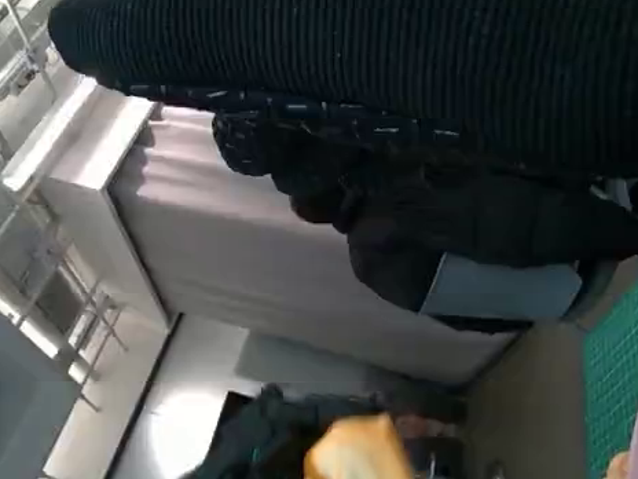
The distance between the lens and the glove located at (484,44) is 5.7 centimeters.
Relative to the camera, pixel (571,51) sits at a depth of 5.4 centimeters.
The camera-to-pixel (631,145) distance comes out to 5.6 centimeters.
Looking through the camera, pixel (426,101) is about 6.1 centimeters away.
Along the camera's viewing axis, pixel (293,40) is 6.3 centimeters out.
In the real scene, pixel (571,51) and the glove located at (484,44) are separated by 0.8 centimeters, point to point.
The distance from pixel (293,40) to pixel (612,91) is 3.3 centimeters.
